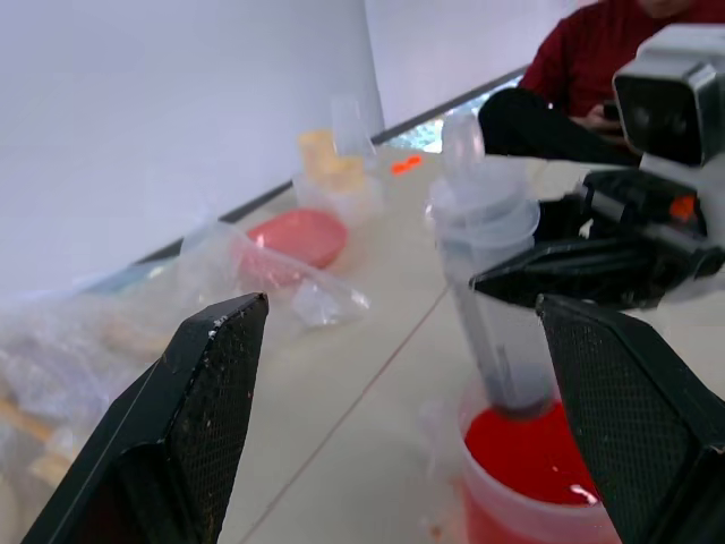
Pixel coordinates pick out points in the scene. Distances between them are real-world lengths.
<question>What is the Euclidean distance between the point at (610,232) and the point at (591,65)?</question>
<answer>107.1 centimeters</answer>
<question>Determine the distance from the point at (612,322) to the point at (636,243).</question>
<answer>12.1 centimeters</answer>
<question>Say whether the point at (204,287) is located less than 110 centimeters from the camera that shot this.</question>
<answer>yes</answer>
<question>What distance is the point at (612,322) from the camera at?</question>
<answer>7.7 centimeters</answer>
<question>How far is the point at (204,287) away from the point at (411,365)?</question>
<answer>24.7 centimeters</answer>
